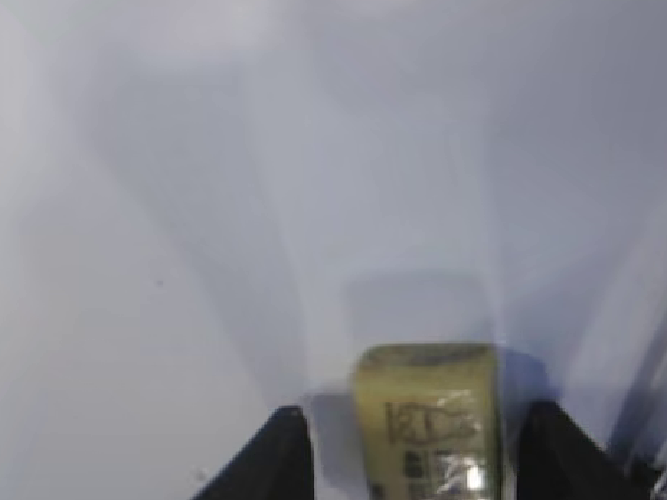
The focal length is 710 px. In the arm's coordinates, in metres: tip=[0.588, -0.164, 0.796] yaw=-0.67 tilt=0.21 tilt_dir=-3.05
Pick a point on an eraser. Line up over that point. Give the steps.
Eraser: at (431, 450)
Going straight down, the gripper lands at: (412, 425)
Offset right in the picture ≈ 0.004 m
Offset up in the picture ≈ 0.003 m
Picture right, in the arm's axes = (cos(yaw), sin(yaw)) = (cos(-0.67), sin(-0.67)) = (0.784, -0.621)
Picture up, in the arm's axes = (-sin(yaw), cos(yaw)) = (0.621, 0.784)
Move = offset right * picture right + offset up * picture up = 0.004 * (0.784, -0.621) + 0.003 * (0.621, 0.784) = (0.005, 0.000) m
Goal = tip + move = (0.588, -0.164) + (0.005, 0.000) = (0.593, -0.164) m
Length of the move = sqrt(0.005^2 + 0.000^2) = 0.005 m
Lined up already (within 0.02 m)? 0.005 < 0.02, so yes
